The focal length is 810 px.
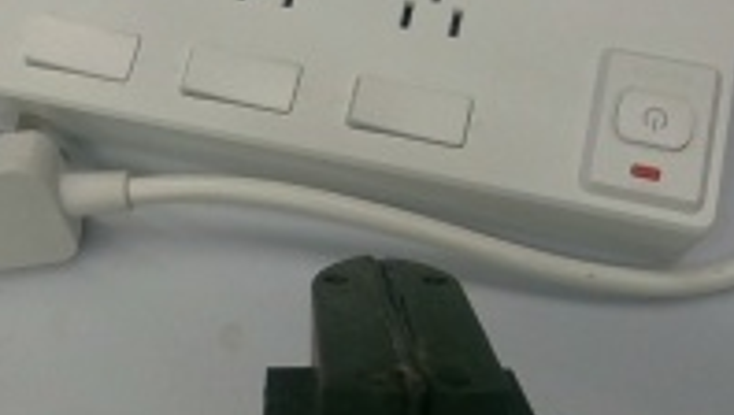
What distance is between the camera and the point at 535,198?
19.9cm

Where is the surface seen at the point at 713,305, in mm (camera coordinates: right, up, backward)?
(89, -26, -214)

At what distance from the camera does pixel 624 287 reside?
0.209m

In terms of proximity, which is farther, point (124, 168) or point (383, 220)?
point (124, 168)

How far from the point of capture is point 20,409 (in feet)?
0.682

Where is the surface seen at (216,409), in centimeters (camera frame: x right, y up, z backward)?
(-4.0, -5.3, -20.7)

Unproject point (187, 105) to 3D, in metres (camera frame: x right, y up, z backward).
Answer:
(-0.047, 0.026, -0.208)

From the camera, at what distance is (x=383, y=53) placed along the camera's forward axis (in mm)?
211

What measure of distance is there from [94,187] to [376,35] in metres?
0.082

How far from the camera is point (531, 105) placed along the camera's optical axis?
0.206 m

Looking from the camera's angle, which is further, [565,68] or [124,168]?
[124,168]

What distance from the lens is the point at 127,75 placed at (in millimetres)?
211

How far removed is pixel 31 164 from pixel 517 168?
118 mm

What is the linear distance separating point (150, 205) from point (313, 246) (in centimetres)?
4.5

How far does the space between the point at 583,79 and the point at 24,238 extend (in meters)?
0.149

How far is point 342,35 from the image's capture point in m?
0.213

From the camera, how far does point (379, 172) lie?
0.204 meters

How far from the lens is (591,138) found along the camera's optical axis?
0.201m

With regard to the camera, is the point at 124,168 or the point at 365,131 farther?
the point at 124,168

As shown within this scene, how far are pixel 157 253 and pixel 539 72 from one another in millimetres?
112

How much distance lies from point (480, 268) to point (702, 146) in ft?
0.201
